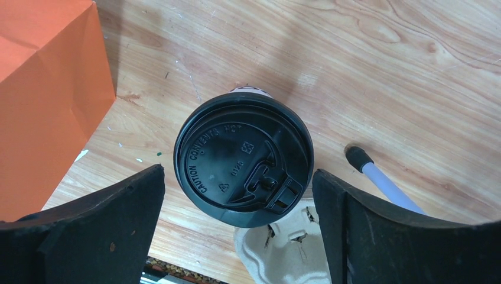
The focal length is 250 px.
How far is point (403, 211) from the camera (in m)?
0.082
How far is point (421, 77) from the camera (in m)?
0.244
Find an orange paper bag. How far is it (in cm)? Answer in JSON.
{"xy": [59, 88], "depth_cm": 17.2}
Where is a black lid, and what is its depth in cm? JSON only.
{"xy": [244, 148], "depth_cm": 14.9}
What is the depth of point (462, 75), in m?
0.242
